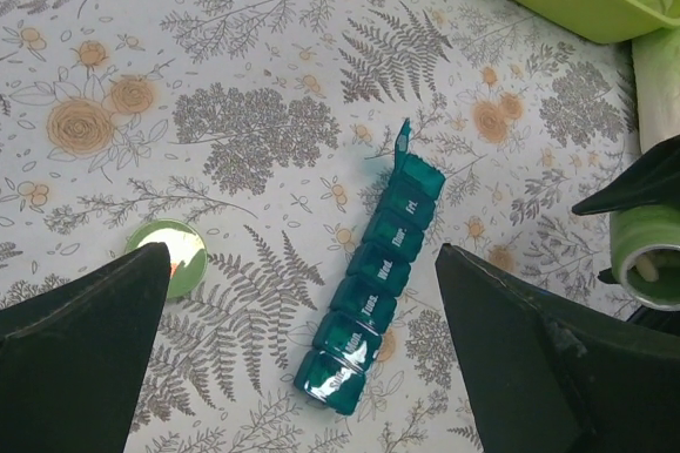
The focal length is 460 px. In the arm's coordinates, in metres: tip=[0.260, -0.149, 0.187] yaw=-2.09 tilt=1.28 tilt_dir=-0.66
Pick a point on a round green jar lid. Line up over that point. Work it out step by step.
Round green jar lid: pixel (184, 244)
Spot straight below the gripper: (197, 314)
Gap right in the picture ≈ -0.015 m
Gap up in the picture ≈ 0.039 m
Picture right, in the arm's axes = (cos(yaw), sin(yaw)) = (cos(-2.09), sin(-2.09)) = (-0.496, -0.868)
Picture up, in the arm's axes = (-sin(yaw), cos(yaw)) = (0.868, -0.496)
Move = gap right * picture right + gap up * picture up = -0.015 * (-0.496, -0.868) + 0.039 * (0.868, -0.496) = (0.041, -0.006) m
Target = tip + move = (0.260, -0.149) + (0.041, -0.006) = (0.301, -0.155) m
Length of the move = sqrt(0.041^2 + (-0.006)^2) = 0.041 m
Lined up before the move (within 0.02 m)? 0.041 >= 0.02, so no
